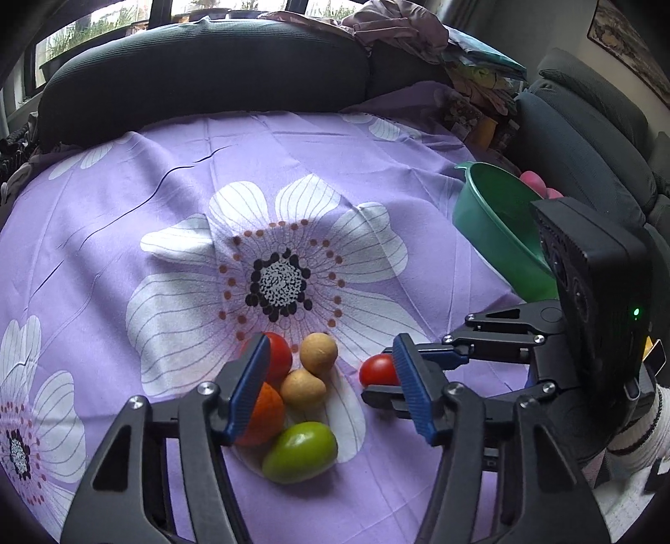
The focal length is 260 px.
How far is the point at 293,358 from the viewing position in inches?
6.50

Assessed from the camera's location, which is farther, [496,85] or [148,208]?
[496,85]

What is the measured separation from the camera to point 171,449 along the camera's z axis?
0.291ft

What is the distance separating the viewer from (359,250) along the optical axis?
0.209 meters

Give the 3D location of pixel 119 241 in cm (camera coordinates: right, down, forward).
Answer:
(-18.3, -2.7, 15.9)

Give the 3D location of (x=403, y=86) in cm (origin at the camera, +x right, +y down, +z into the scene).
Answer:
(16.6, -46.2, 49.3)

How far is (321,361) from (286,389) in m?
0.028

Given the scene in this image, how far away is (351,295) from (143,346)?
0.152 meters

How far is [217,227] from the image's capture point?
0.574 feet

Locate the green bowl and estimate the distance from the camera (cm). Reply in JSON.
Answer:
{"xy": [494, 216], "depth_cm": 20.1}

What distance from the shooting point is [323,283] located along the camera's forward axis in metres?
0.193

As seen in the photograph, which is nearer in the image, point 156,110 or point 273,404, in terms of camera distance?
point 273,404

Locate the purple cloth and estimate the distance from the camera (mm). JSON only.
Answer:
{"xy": [126, 216], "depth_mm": 187}

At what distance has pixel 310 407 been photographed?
13.5cm

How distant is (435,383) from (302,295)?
0.413 ft

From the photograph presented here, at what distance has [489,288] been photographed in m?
0.205

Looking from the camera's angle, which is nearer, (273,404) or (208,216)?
(273,404)

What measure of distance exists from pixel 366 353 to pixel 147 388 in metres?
0.149

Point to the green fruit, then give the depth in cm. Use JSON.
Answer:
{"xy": [301, 451], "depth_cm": 10.6}

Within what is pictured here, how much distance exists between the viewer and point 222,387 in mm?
74
